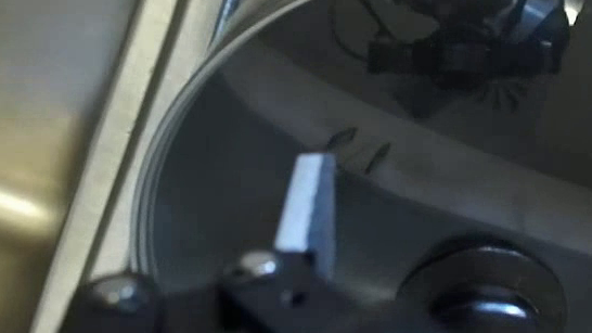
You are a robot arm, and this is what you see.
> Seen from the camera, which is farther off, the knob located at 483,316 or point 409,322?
The knob located at 483,316.
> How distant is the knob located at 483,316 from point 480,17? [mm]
99 mm.
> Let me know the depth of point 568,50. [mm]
257 mm.
